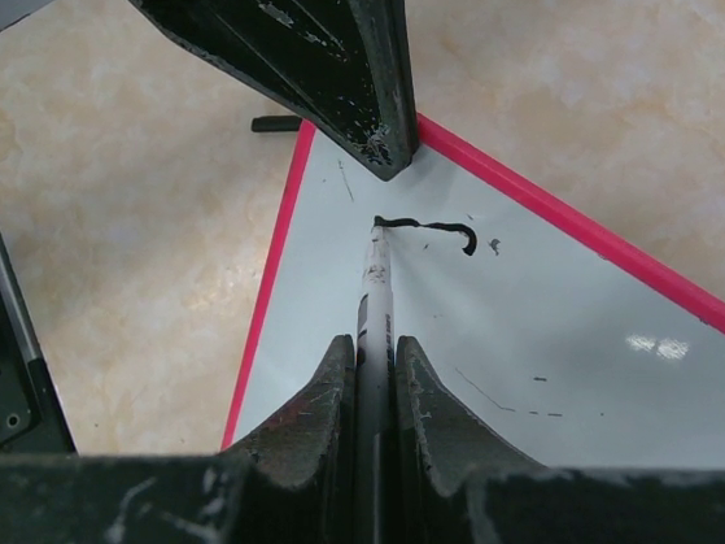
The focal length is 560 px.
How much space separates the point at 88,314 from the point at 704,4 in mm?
522

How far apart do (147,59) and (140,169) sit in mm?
101

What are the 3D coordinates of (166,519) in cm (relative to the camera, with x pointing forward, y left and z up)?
(3.2, 1.1, -1.4)

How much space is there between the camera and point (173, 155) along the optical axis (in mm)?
461

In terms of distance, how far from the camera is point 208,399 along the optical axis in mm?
412

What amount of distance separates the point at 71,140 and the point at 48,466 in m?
0.52

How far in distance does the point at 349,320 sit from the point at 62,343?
1.081 feet

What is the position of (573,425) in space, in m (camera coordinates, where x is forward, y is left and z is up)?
(0.172, -0.067, -0.048)

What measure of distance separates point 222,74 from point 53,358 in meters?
0.26

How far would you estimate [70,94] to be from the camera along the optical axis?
0.49m

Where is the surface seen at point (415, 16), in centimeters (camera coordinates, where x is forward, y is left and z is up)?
(44.2, -4.3, 20.3)

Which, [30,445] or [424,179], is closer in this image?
[424,179]

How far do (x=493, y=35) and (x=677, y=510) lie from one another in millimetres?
448

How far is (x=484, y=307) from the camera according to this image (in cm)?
17.5

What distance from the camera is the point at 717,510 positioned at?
0.102 feet

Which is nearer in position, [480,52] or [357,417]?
[357,417]

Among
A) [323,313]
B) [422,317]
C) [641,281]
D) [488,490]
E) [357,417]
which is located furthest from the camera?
[323,313]

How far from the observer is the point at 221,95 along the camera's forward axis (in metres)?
0.46

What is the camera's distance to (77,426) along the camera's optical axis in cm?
42.9

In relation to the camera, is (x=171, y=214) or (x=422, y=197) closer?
(x=422, y=197)

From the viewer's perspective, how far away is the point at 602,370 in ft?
0.52

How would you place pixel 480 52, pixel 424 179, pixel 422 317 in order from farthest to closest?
1. pixel 480 52
2. pixel 422 317
3. pixel 424 179

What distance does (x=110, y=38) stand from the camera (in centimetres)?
49.9
